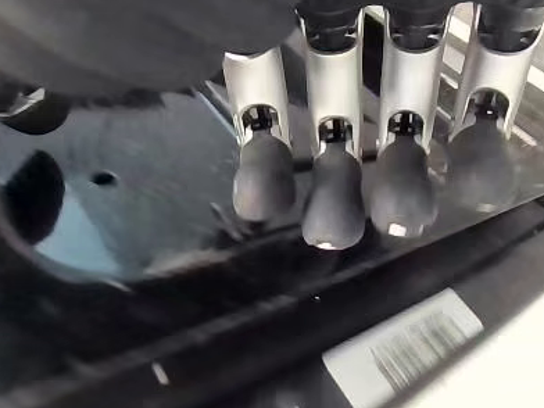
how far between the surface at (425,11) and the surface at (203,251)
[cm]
about 7.8 cm
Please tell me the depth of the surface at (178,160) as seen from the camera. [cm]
about 13.5 cm
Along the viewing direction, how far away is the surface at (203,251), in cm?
about 11.5 cm
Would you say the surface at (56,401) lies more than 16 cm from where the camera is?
no
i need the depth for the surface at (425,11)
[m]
about 0.078 m
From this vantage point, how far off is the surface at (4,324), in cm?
about 10.0 cm
